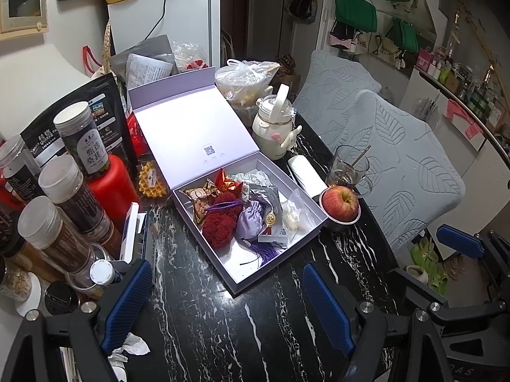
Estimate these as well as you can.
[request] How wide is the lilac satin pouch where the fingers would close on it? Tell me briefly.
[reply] The lilac satin pouch has a width of 4.8 cm.
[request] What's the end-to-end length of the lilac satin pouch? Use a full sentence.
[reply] The true length of the lilac satin pouch, not its pixel size, is 7.8 cm.
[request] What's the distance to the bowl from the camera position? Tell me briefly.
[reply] The bowl is at a depth of 41.0 cm.
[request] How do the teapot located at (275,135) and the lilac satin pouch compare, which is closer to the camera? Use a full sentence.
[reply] In the depth comparison of the teapot located at (275,135) and the lilac satin pouch, the closer one is the lilac satin pouch.
